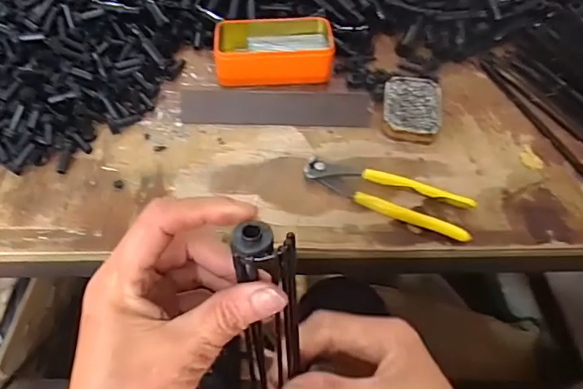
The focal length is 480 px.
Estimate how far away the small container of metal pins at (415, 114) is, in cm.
55.8
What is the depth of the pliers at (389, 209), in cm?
49.1
